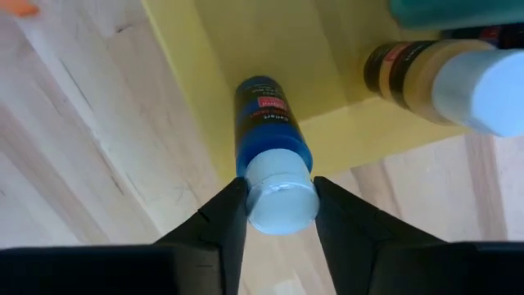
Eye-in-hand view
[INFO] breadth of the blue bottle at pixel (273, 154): 0.032 m.
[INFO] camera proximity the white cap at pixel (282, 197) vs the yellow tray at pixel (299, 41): The white cap.
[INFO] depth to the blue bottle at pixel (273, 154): 0.108 m.
